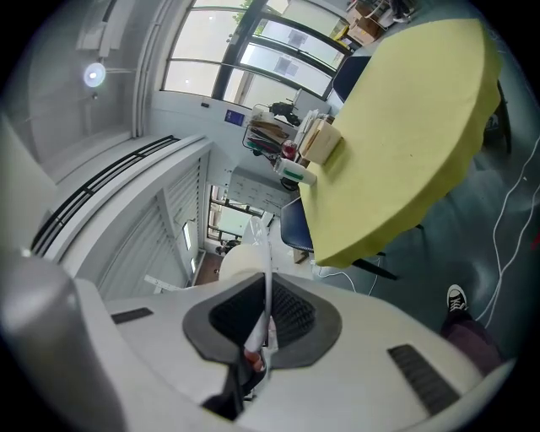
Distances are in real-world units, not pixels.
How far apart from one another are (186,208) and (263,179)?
253.3 cm

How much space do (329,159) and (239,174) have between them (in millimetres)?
3022

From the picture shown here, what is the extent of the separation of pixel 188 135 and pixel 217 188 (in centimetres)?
201.6

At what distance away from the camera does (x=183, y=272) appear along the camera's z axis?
4.315m

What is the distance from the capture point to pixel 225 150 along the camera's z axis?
10.590ft

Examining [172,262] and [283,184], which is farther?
[172,262]

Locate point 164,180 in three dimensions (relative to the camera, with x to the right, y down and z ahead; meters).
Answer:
(-1.660, -0.535, 1.687)

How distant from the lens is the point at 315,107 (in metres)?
2.186

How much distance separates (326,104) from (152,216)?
166.96 inches

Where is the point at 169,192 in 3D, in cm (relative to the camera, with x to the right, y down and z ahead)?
(-219.1, -45.7, 238.8)

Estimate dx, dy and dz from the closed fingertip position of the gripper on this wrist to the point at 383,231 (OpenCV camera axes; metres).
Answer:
(0.333, -0.001, 0.182)

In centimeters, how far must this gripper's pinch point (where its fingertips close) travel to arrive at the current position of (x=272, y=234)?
440.4

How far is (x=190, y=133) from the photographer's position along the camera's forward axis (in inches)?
112.87

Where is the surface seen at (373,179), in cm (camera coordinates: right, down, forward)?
(33.4, -10.9, 33.4)

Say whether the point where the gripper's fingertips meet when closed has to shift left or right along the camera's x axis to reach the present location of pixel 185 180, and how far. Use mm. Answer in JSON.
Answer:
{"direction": "left", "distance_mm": 2174}

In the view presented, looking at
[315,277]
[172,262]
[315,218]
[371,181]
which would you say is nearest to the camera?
[371,181]

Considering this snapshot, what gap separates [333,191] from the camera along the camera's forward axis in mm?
519

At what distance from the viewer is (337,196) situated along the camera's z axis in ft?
1.605

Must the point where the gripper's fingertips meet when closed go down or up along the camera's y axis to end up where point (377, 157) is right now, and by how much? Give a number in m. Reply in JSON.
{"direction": "up", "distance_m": 0.239}

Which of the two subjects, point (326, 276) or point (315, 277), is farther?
point (315, 277)

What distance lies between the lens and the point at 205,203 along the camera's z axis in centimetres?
455.5

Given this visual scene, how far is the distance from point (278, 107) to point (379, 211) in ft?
9.378

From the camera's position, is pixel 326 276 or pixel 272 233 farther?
pixel 272 233

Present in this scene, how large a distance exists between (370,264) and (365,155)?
1.708 feet

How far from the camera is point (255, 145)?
276.5 centimetres

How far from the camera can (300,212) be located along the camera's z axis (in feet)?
2.632

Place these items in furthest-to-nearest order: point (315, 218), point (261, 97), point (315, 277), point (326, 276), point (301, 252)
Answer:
point (261, 97), point (301, 252), point (315, 277), point (326, 276), point (315, 218)
